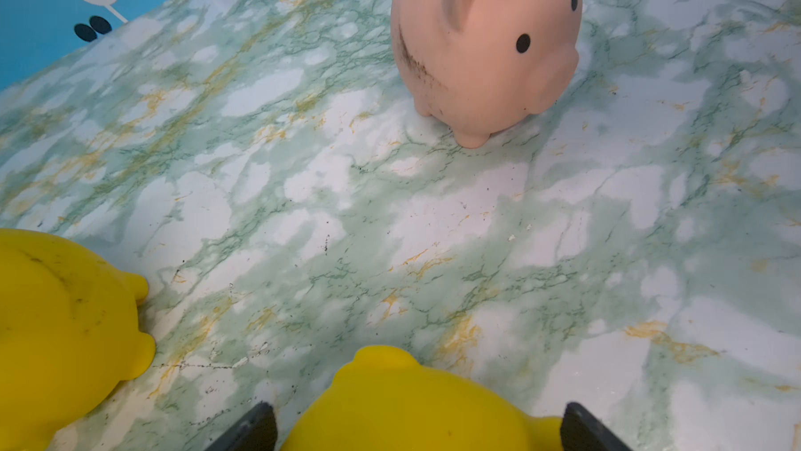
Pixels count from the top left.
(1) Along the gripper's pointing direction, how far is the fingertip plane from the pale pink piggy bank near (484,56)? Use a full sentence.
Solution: Moving straight along its axis, the tool tip reaches the level of the pale pink piggy bank near (484,56) after 115 mm.
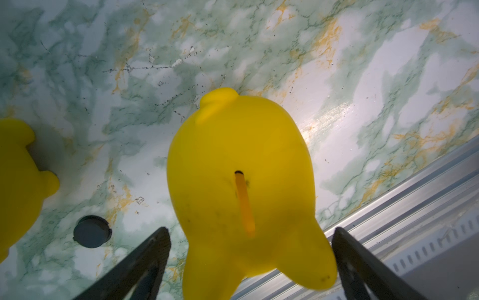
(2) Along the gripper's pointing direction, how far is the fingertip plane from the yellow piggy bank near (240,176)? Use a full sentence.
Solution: Moving straight along its axis, the tool tip reaches the level of the yellow piggy bank near (240,176) after 8 mm.
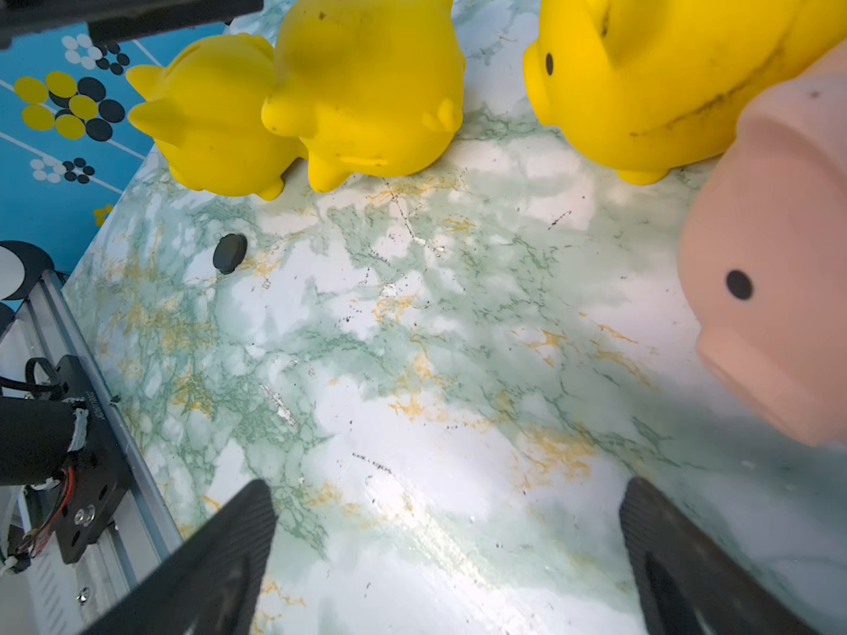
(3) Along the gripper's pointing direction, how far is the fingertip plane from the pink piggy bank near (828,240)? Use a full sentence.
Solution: Moving straight along its axis, the tool tip reaches the level of the pink piggy bank near (828,240) after 17 mm.
